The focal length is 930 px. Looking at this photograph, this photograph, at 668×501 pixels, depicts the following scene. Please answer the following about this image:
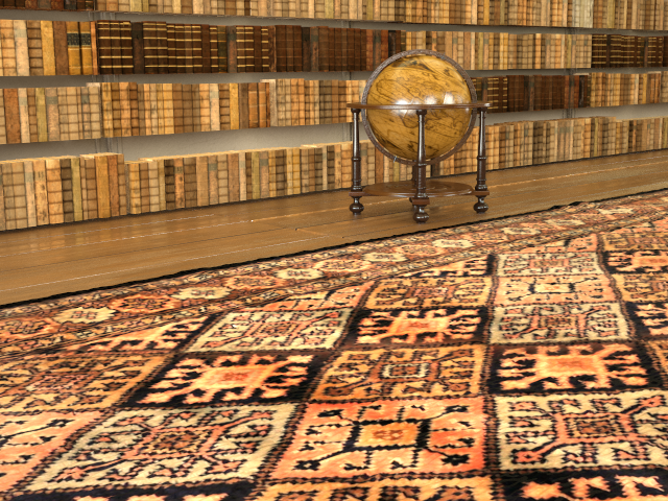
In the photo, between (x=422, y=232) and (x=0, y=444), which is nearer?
(x=0, y=444)

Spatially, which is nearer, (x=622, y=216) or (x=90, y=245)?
(x=90, y=245)

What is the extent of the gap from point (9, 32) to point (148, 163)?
159 cm

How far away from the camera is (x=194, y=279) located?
562cm

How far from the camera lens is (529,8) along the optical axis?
12324 mm

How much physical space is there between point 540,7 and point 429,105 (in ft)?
18.8

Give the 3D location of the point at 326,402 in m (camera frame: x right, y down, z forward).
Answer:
(-0.03, 0.57, 3.50)

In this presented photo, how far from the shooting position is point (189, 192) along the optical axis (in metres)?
8.58

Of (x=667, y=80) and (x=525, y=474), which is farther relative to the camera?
(x=667, y=80)

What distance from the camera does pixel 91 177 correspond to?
792 cm

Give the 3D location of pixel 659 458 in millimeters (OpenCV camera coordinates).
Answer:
(1041, 667, 2993)

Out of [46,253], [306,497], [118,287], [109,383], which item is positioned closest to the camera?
[306,497]

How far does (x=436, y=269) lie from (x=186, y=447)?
3.00 m

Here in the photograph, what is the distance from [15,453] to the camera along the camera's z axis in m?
3.07

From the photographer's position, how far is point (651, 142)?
46.0 feet

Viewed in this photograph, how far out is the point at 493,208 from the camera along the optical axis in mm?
8555

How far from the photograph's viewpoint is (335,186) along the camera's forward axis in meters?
9.84

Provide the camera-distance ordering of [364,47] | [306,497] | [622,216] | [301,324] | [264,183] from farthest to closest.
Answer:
[364,47]
[264,183]
[622,216]
[301,324]
[306,497]

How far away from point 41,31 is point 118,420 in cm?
545

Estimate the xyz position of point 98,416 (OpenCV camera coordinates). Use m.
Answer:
(-0.86, 0.61, 3.38)

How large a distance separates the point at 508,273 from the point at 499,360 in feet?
5.79

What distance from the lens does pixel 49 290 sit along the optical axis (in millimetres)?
5481

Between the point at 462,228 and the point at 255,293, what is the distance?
8.44 ft
